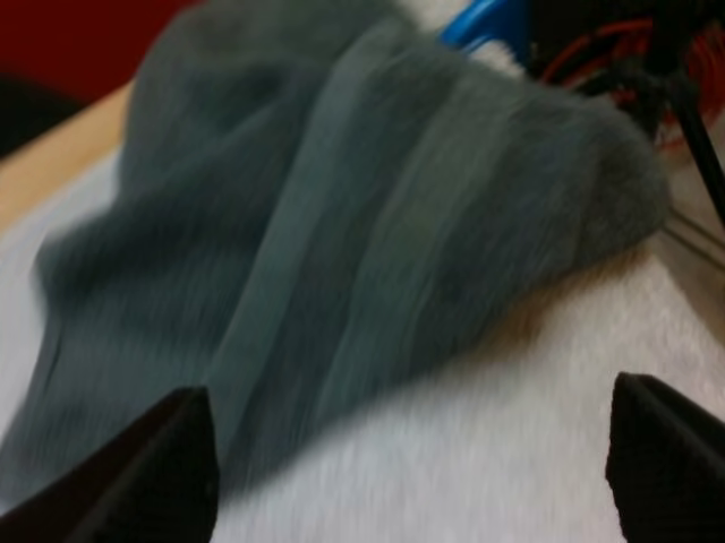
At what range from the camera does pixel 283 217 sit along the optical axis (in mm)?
277

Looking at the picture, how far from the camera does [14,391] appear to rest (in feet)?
0.976

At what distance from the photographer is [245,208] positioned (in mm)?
291

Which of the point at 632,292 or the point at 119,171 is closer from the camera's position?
the point at 632,292

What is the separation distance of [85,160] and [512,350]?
0.225 m

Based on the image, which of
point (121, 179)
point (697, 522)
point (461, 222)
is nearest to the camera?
point (697, 522)

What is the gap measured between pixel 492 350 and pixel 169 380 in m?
0.130

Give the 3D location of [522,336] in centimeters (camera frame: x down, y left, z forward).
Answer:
(2.0, -5.6, 25.4)

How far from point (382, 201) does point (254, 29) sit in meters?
0.117

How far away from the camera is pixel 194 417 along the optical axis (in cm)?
10.0

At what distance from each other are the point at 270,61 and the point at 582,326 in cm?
17.5

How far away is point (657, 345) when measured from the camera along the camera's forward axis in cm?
24.2

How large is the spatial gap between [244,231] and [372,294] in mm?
69

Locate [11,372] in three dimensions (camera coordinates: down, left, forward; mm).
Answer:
(39, 155, 301)

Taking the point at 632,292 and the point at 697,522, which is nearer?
the point at 697,522

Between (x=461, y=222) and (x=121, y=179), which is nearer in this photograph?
(x=461, y=222)

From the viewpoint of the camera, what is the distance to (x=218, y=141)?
299 mm

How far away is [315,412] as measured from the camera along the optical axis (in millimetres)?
262

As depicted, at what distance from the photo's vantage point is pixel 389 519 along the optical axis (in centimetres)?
24.3

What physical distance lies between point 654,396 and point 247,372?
193 millimetres

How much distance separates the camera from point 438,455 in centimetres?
24.7

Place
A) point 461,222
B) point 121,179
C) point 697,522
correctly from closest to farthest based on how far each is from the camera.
1. point 697,522
2. point 461,222
3. point 121,179

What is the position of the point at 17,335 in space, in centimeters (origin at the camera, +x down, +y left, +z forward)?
(2.4, 15.6, 30.7)
